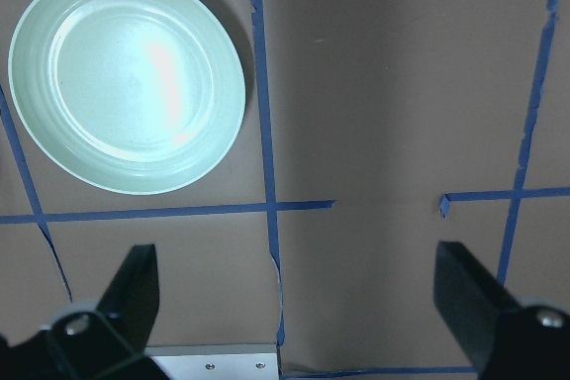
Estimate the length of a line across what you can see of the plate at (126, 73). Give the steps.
True span ≈ 19.3 cm
Edge pixels: (10, 81), (243, 81)
Apparent span = 243 − 10 = 233 px
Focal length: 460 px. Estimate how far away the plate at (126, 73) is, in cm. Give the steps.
Distance = focal length × true span / apparent span = 460 × 19.3 / 233 = 38.1 cm
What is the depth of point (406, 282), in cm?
49.4
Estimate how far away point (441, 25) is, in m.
0.378
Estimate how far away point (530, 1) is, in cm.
36.8
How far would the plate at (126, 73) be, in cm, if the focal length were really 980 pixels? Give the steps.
Distance = focal length × true span / apparent span = 980 × 19.3 / 233 = 81.2 cm
